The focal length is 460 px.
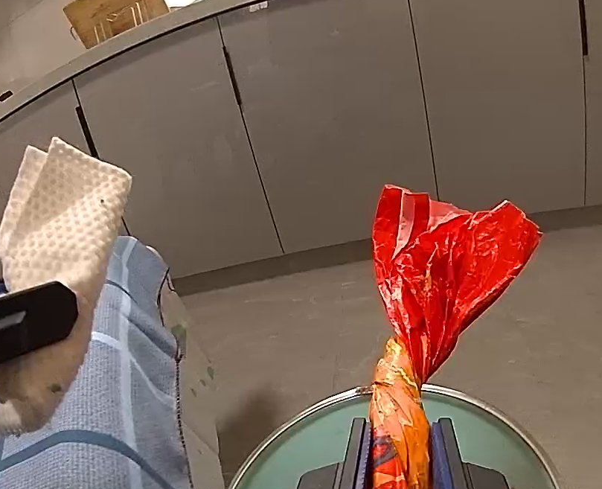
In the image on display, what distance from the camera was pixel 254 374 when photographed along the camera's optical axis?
1.004 metres

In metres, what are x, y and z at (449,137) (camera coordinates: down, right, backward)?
(-0.268, 0.348, -1.056)

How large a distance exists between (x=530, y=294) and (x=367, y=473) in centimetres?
100.2

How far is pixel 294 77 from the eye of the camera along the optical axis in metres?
1.035

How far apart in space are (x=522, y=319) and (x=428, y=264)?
0.870m

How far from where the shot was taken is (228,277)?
4.386 feet

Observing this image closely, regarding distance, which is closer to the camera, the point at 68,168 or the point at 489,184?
the point at 68,168

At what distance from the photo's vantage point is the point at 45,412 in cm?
12.5

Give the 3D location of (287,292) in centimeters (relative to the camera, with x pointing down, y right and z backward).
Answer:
(12.8, -3.7, -125.0)

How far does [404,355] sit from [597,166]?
3.864 feet

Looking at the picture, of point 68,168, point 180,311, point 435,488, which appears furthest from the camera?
point 180,311

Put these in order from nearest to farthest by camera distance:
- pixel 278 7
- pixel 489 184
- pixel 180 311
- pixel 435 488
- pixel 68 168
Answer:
pixel 435 488 → pixel 68 168 → pixel 180 311 → pixel 278 7 → pixel 489 184

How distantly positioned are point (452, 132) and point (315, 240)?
454mm

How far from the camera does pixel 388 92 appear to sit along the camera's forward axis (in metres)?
1.025

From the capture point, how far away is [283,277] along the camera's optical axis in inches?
52.03

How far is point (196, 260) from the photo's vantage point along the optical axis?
1.304 m

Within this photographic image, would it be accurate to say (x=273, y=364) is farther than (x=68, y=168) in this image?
Yes

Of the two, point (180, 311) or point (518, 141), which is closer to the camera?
point (180, 311)

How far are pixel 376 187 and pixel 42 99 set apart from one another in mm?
973

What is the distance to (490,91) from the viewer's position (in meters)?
0.987

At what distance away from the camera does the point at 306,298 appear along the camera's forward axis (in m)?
1.201

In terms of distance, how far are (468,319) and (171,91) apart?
109.4 centimetres

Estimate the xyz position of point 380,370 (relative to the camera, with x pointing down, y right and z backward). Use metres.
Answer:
(0.038, 0.024, -0.135)
